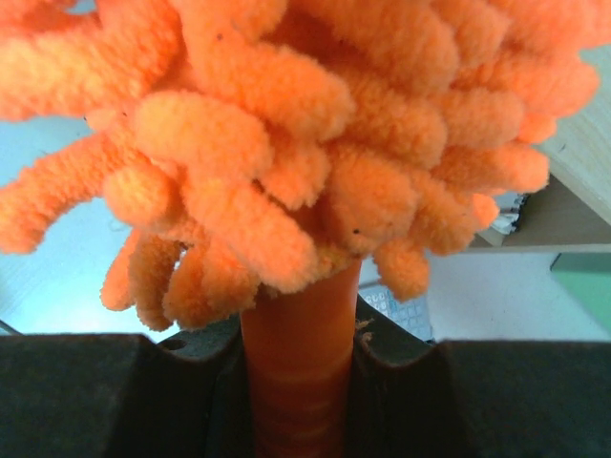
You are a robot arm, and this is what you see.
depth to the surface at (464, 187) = 6.7 cm
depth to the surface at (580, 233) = 29.1 cm
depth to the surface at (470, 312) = 49.4 cm
